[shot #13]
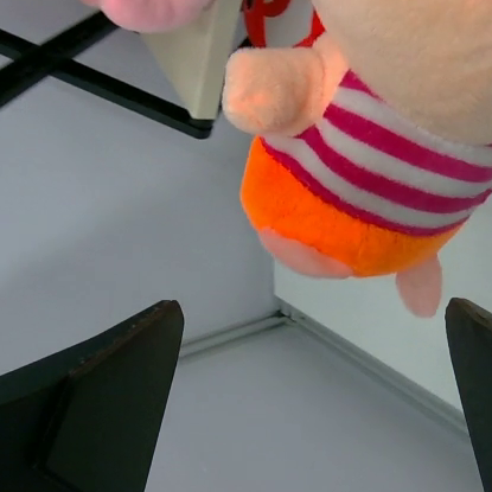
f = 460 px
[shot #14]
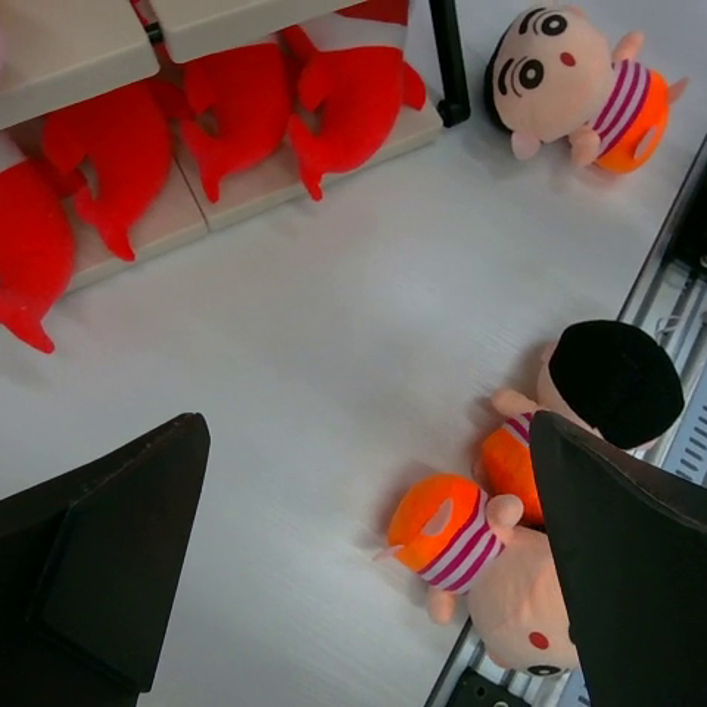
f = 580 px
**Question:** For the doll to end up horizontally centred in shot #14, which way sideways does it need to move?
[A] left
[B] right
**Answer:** A

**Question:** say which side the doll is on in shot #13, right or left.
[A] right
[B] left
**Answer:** A

